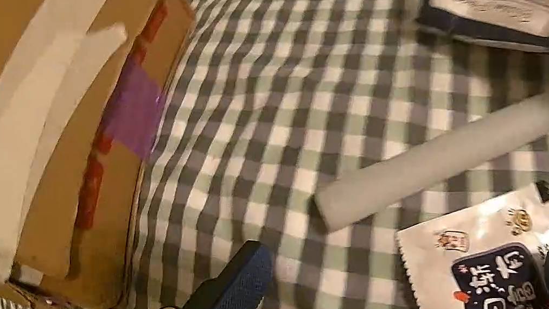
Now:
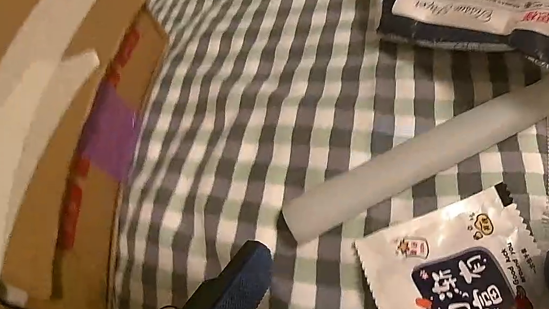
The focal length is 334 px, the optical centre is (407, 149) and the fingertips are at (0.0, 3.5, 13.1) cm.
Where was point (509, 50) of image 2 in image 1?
[547, 52]
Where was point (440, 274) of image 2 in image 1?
[478, 268]
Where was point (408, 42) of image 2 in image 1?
[445, 36]
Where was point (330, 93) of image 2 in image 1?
[365, 80]
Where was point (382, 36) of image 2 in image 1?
[419, 27]
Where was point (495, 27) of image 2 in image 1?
[533, 28]
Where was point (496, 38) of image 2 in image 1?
[535, 39]
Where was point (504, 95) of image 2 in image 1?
[538, 96]
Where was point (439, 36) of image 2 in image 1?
[478, 33]
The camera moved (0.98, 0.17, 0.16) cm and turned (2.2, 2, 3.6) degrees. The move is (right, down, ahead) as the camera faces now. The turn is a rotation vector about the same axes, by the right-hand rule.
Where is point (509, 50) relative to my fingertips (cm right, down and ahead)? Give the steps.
Match in image 1: (547, 52)
Lens distortion: too large to triangulate
Depth by eye ≈ 13.1 cm
Right of the camera ≈ 4.3 cm
Down from the camera ≈ -4.2 cm
From the fingertips = (right, down, depth) - fingertips = (4.3, -4.2, 13.1) - (0.0, 3.5, 13.1) = (4.3, -7.7, 0.0) cm
Between the fingers? no
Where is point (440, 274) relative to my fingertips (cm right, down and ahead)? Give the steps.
Match in image 1: (478, 268)
Lens distortion: too large to triangulate
Depth by eye ≈ 11.0 cm
Right of the camera ≈ 1.1 cm
Down from the camera ≈ 4.3 cm
From the fingertips = (right, down, depth) - fingertips = (1.1, 4.3, 11.0) - (0.0, 3.5, 13.1) = (1.1, 0.8, -2.1) cm
Between the fingers? yes
